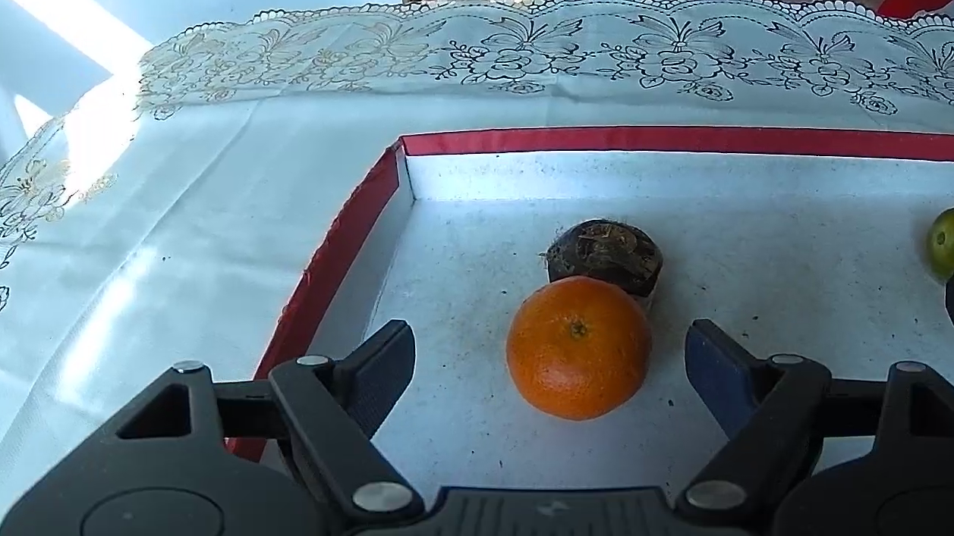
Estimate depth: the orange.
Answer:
6 inches
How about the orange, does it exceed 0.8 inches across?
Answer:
yes
